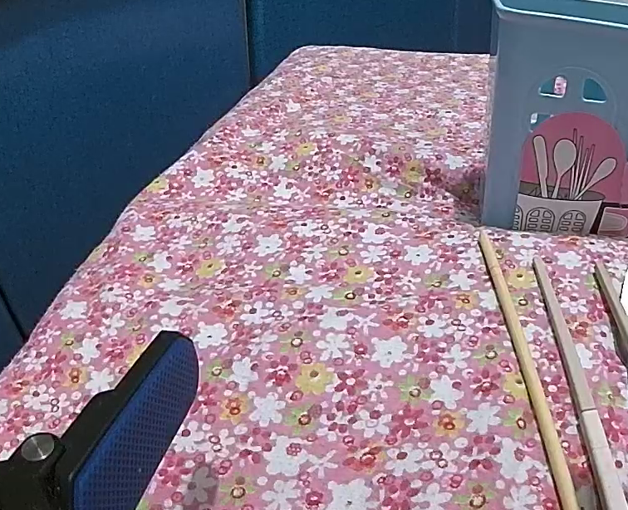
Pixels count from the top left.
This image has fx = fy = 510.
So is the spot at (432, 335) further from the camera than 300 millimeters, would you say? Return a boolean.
False
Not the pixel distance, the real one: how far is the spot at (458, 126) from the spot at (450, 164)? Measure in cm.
About 5.9 centimeters apart.
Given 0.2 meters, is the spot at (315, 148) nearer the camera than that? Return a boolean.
False
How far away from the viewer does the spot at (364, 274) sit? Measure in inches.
Around 8.8 inches.
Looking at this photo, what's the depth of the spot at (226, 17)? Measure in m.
It's about 0.556 meters away.
